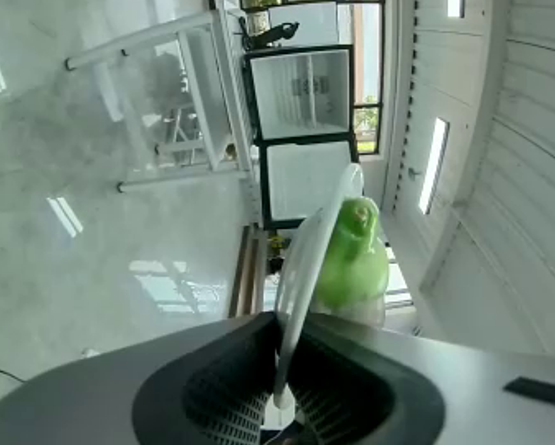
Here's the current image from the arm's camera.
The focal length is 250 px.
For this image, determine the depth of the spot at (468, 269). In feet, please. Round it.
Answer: It's roughly 8 ft from the lens.
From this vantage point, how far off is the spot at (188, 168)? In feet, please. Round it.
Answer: That's 6 ft.
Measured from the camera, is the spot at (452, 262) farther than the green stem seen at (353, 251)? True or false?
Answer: true
